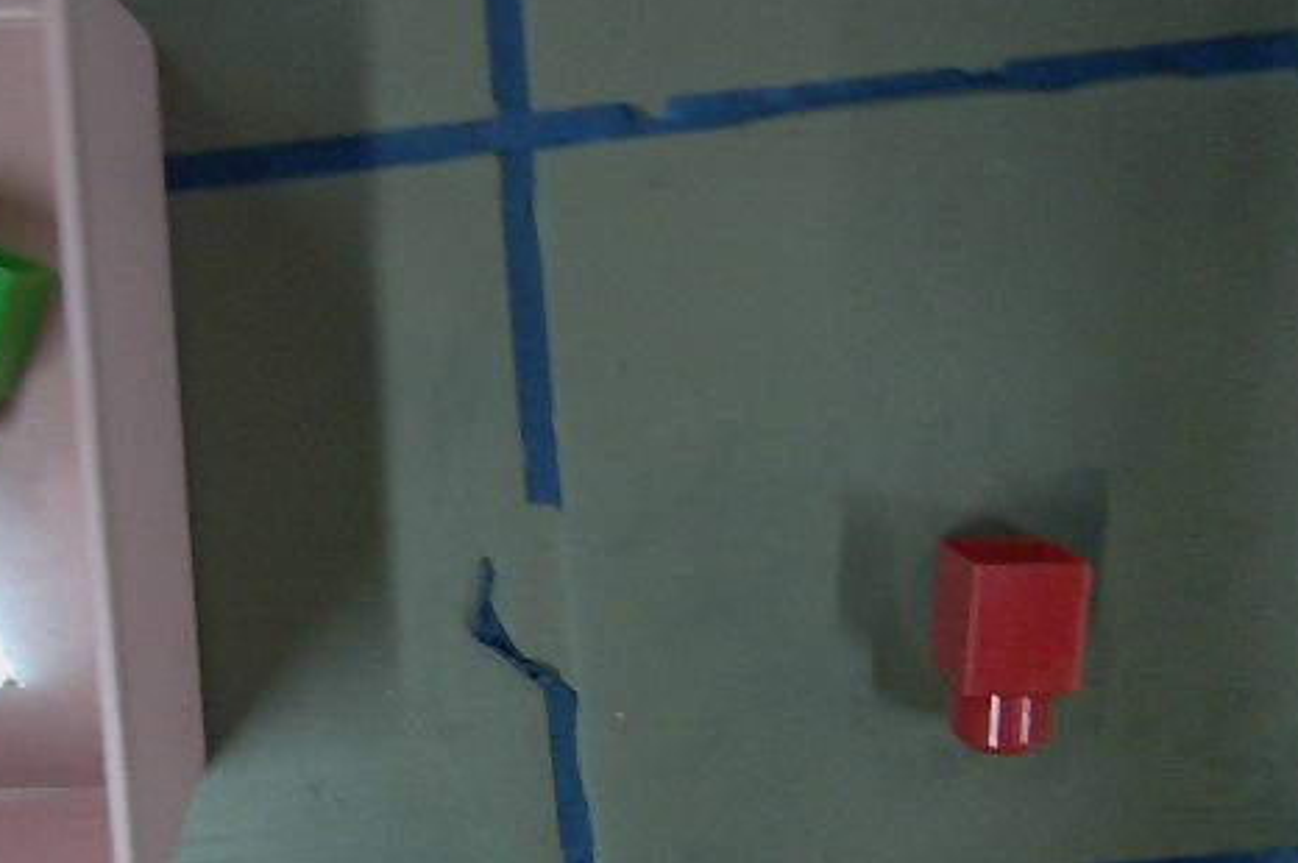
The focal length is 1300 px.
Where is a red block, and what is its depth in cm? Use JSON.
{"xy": [1009, 602], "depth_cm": 33.5}
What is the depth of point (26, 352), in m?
0.345
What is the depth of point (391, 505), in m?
0.361
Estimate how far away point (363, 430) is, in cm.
35.6
